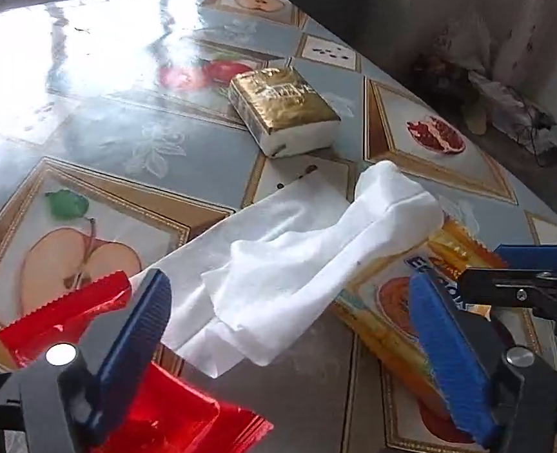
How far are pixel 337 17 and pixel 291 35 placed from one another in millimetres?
883

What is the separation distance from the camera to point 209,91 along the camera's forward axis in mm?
302

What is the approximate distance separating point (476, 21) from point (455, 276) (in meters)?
1.514

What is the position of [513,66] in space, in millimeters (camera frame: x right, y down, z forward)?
(947, -615, 1293)

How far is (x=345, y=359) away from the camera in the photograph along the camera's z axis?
7.10 inches

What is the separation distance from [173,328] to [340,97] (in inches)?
9.58

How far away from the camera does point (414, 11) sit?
120.0 centimetres

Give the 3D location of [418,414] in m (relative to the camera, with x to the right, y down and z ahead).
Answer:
(0.065, 0.090, 0.165)

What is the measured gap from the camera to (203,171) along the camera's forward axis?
0.799 feet

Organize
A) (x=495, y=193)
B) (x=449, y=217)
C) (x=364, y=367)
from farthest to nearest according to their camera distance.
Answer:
1. (x=495, y=193)
2. (x=449, y=217)
3. (x=364, y=367)

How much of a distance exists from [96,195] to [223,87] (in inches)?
5.80

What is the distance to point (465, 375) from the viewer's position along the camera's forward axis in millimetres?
75

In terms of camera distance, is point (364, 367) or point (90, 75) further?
point (90, 75)

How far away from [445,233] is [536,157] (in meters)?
1.317

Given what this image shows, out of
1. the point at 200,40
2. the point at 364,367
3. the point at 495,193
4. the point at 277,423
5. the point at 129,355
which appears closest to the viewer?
the point at 129,355

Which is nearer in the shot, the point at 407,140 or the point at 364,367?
the point at 364,367

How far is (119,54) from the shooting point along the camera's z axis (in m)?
0.322

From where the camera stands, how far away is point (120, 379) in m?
0.075

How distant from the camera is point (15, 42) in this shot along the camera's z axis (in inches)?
12.49

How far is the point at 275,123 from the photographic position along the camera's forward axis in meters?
0.244

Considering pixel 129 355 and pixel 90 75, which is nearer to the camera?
pixel 129 355

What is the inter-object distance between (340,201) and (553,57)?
166.1cm

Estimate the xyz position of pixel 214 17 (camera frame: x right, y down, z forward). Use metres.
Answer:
(-0.073, -0.233, 0.400)
